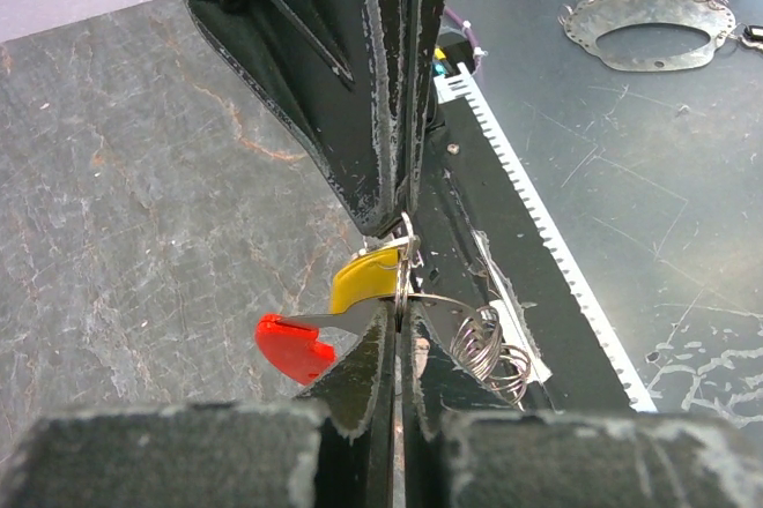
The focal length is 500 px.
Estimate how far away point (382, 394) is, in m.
0.09
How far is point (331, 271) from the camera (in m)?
0.43
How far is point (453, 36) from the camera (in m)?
0.55
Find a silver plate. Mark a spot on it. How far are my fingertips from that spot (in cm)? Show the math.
Where the fingertips would meet: at (399, 313), depth ≈ 14.9 cm
Silver plate: at (607, 13), depth ≈ 54.3 cm
Forward = object depth - fingertip depth = 54.3 - 14.9 = 39.4 cm
Right of the fingertips ≈ 22.3 cm
Down from the fingertips ≈ -27.9 cm
Distance = √(forward² + right² + down²) = √(39.4² + 22.3² + (-27.9)²) = 53.2 cm
